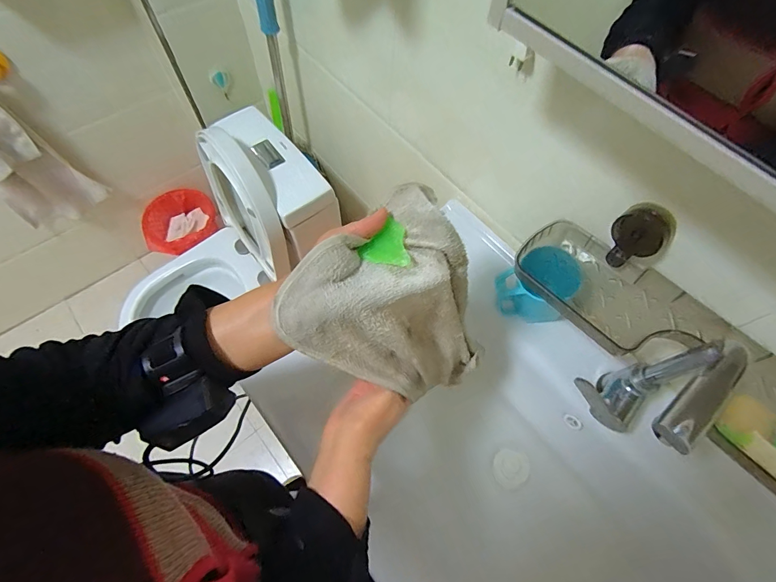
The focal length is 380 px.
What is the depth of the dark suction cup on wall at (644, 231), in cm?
45.4
